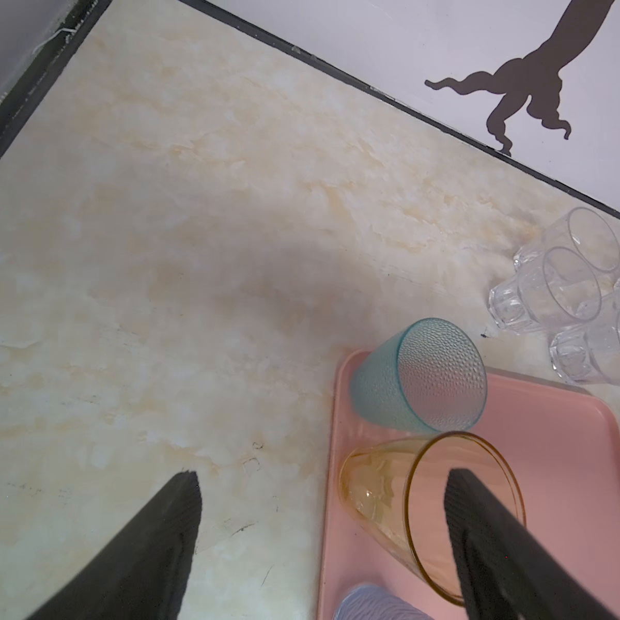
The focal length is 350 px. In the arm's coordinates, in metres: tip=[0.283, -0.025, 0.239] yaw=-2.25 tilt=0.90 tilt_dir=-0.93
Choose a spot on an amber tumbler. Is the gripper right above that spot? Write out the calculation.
Amber tumbler: at (387, 499)
Going straight down, the gripper lands at: (236, 465)
Error right in the picture ≈ 0.081 m
Error up in the picture ≈ -0.016 m
Picture right, in the arm's axes = (cos(yaw), sin(yaw)) = (cos(-2.25), sin(-2.25)) = (-0.628, -0.778)
Picture up, in the arm's axes = (-sin(yaw), cos(yaw)) = (0.778, -0.628)
Move = error right · picture right + error up · picture up = 0.081 · (-0.628, -0.778) + (-0.016) · (0.778, -0.628) = (-0.063, -0.053) m
Target = tip + move = (0.283, -0.025) + (-0.063, -0.053) = (0.220, -0.078) m
Distance to move = √((-0.063)² + (-0.053)²) = 0.082 m
Lined up (within 0.02 m)? 0.082 ≥ 0.02, so no
